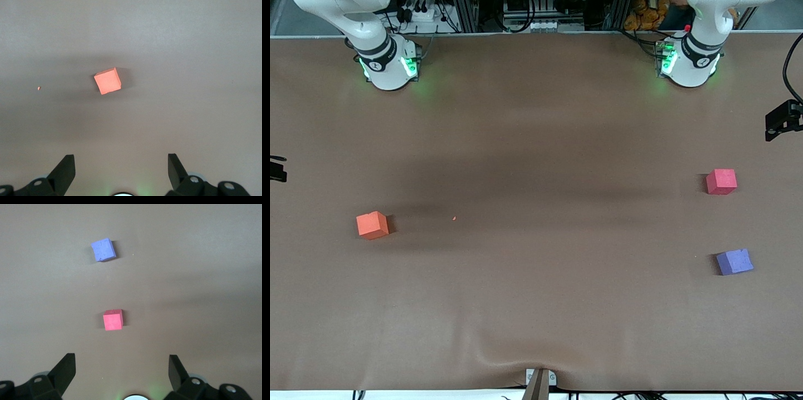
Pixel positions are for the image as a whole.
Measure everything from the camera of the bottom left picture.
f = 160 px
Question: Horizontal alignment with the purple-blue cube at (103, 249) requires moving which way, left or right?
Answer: left

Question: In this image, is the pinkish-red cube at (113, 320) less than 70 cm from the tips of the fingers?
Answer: yes

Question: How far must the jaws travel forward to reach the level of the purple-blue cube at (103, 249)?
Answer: 36.2 cm

